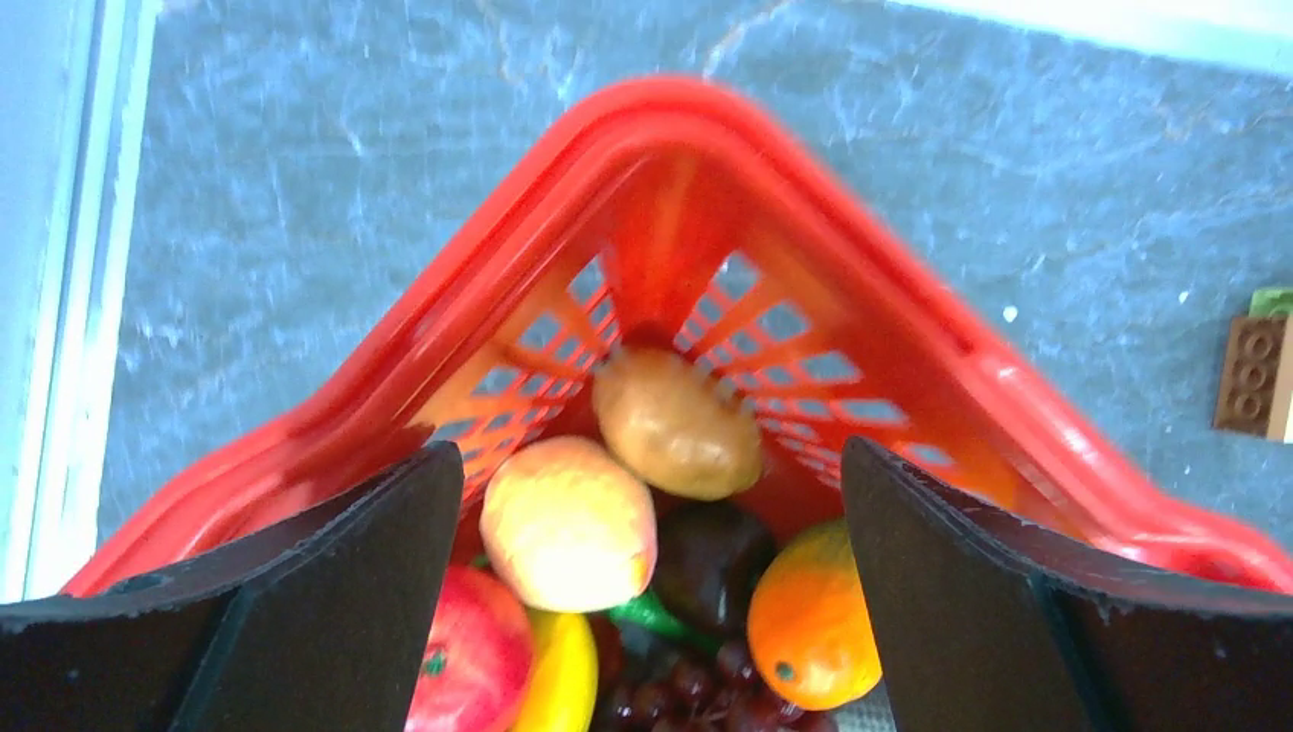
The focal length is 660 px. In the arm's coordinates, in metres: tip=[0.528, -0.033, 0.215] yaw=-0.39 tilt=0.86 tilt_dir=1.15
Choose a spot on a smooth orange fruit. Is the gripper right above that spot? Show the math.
Smooth orange fruit: pixel (814, 654)
Spot straight below the gripper: (640, 403)
Offset right in the image ≈ 0.066 m
Offset up in the image ≈ -0.095 m
Image right, in the arm's axes = (cos(yaw), sin(yaw)) = (cos(-0.39), sin(-0.39)) = (0.925, -0.380)
Image up, in the arm's axes = (-sin(yaw), cos(yaw)) = (0.380, 0.925)
Move = offset right × image right + offset up × image up = 0.066 × (0.925, -0.380) + (-0.095) × (0.380, 0.925) = (0.025, -0.113) m
Goal = tip + move = (0.528, -0.033) + (0.025, -0.113) = (0.553, -0.146) m
Distance to move = √(0.025² + (-0.113)²) = 0.116 m
Lined up (within 0.02 m)? 0.116 ≥ 0.02, so no
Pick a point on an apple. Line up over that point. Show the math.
Apple: pixel (478, 659)
Spot straight below the gripper: (640, 403)
Offset right in the image ≈ -0.062 m
Offset up in the image ≈ -0.091 m
Image right, in the arm's axes = (cos(yaw), sin(yaw)) = (cos(-0.39), sin(-0.39)) = (0.925, -0.380)
Image up, in the arm's axes = (-sin(yaw), cos(yaw)) = (0.380, 0.925)
Move = offset right × image right + offset up × image up = -0.062 × (0.925, -0.380) + (-0.091) × (0.380, 0.925) = (-0.092, -0.061) m
Goal = tip + move = (0.528, -0.033) + (-0.092, -0.061) = (0.436, -0.094) m
Distance to move = √((-0.092)² + (-0.061)²) = 0.110 m
Lined up before moving (within 0.02 m)? 0.110 ≥ 0.02, so no
